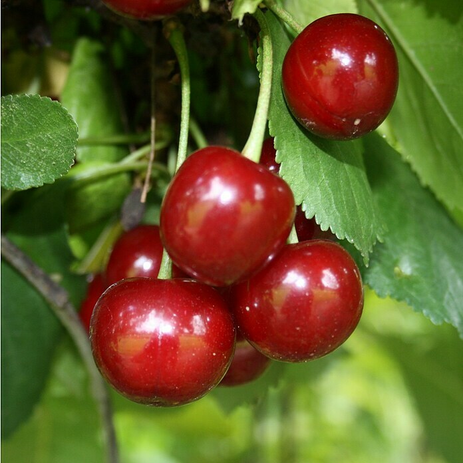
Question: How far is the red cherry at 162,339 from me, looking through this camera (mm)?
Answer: 137 mm

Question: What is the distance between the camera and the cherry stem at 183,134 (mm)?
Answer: 146 mm

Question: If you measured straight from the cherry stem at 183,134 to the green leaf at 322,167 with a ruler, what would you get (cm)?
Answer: 2 cm

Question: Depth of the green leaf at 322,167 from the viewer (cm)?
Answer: 15 cm

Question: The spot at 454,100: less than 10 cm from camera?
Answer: No

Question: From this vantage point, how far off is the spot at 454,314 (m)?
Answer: 0.18 m

